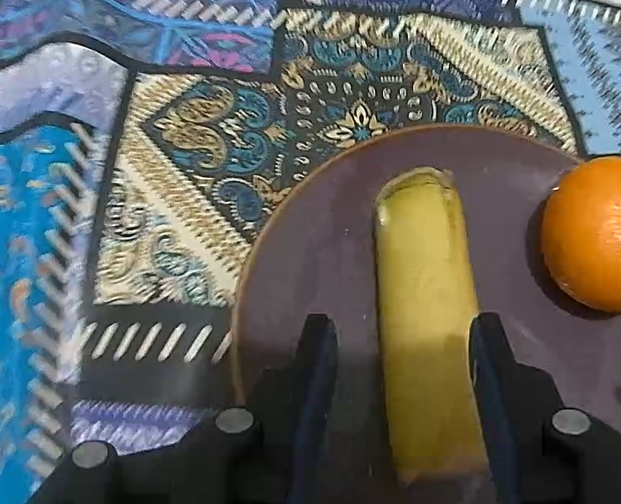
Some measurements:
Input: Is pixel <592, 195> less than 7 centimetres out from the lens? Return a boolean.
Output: False
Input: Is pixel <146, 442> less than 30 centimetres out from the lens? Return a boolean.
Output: True
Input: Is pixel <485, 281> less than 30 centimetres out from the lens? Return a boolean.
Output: True
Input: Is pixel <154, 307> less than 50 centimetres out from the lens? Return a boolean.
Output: True
